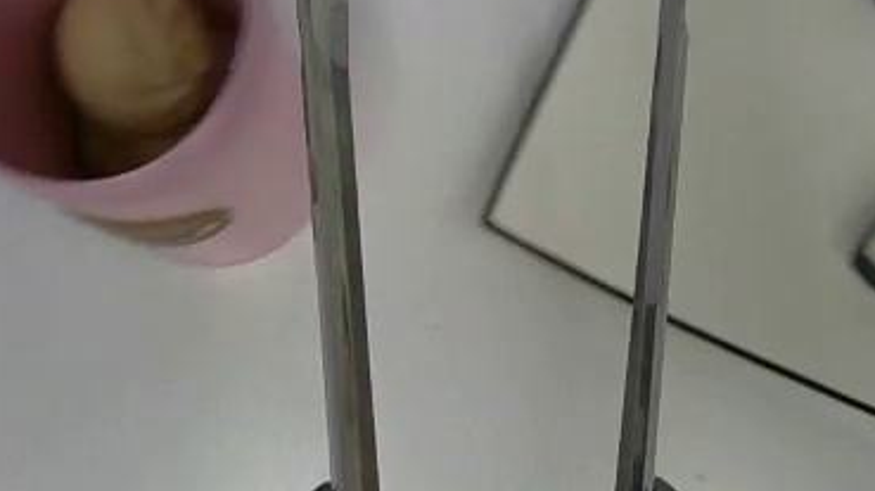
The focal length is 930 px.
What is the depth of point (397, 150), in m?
0.415
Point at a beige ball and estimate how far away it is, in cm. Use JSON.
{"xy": [131, 29], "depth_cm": 33.8}
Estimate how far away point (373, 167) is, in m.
0.414
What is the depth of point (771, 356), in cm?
41.2
